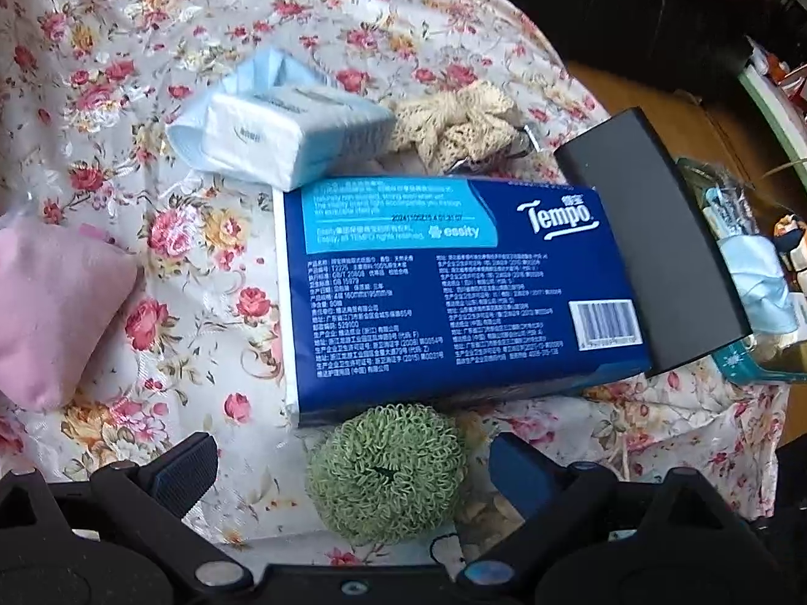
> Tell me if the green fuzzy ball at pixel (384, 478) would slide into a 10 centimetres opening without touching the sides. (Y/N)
Y
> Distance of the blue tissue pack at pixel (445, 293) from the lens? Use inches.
6.3 inches
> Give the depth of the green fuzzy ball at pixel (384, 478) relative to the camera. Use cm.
14.6 centimetres
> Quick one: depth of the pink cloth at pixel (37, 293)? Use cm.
15.1 centimetres
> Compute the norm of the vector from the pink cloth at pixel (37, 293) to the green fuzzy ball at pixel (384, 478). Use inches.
5.9 inches
